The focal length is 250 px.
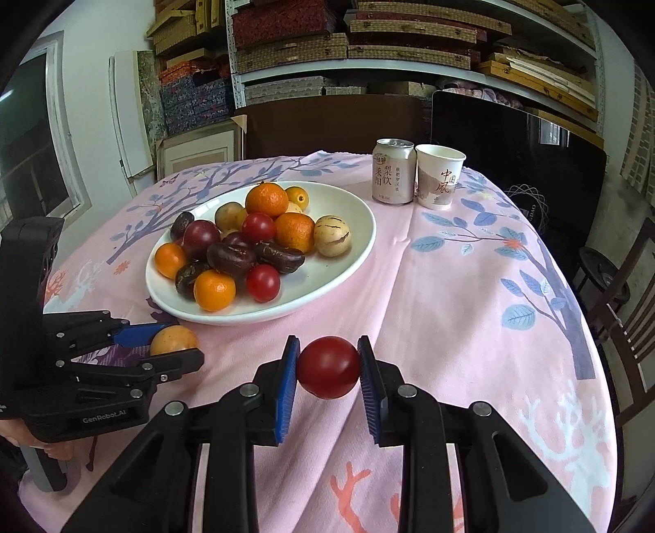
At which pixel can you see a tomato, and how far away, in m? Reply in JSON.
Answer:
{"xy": [328, 367], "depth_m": 0.106}

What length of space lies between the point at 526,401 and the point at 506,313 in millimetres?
79

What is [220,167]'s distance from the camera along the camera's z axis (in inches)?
22.09

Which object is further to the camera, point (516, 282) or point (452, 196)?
point (452, 196)

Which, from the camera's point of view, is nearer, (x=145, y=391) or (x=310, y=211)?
(x=145, y=391)

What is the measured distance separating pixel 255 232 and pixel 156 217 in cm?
33.7

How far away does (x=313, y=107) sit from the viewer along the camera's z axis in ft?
3.077

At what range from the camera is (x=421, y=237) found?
0.278 m

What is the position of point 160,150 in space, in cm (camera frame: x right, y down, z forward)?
(-101.4, -77.7, 112.3)

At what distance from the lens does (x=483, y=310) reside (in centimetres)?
18.3

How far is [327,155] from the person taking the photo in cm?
54.5

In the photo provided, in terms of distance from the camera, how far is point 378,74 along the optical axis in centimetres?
87.5

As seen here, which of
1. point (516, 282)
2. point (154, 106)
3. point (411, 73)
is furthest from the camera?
point (154, 106)

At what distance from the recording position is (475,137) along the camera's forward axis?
30.02 inches

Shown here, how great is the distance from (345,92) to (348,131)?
0.205 m

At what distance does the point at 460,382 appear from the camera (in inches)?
5.72

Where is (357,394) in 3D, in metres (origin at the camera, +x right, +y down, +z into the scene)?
(0.019, 0.075, 0.154)

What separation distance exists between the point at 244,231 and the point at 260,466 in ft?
0.619
